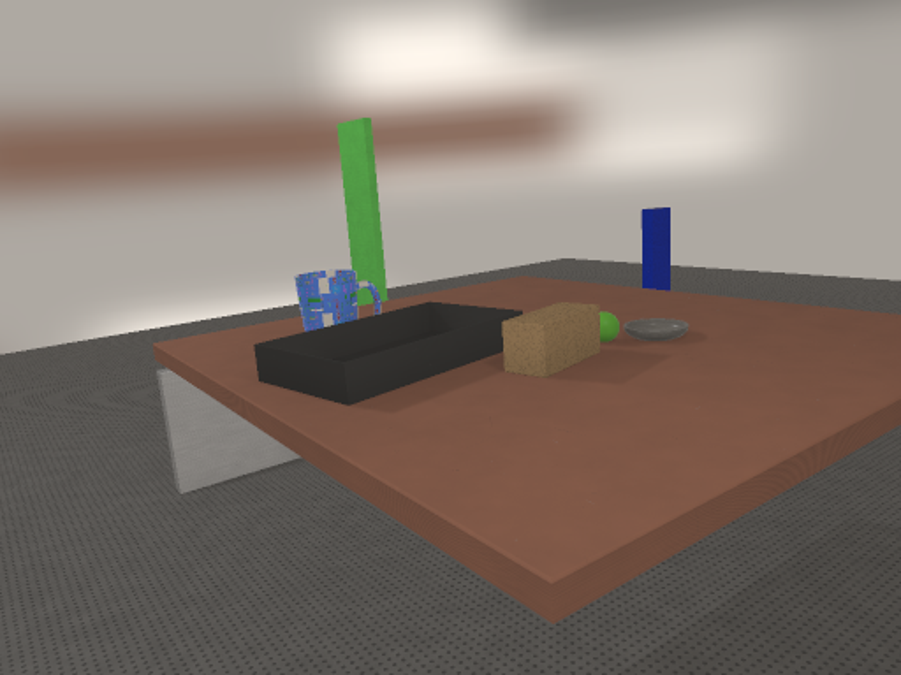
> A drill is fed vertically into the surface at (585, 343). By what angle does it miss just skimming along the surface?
Roughly 0 deg.
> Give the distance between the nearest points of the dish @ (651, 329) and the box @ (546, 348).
Roughly 6.5 cm.
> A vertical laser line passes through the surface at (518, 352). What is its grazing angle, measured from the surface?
Roughly 0 deg.
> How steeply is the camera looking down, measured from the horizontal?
Roughly 13 deg.
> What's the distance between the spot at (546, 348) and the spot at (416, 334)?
Roughly 30.5 cm.
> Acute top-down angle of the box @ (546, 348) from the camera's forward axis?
Roughly 41 deg.
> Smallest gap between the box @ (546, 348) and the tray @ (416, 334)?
Roughly 5.5 cm.
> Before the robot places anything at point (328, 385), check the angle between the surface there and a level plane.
Roughly 90 deg.
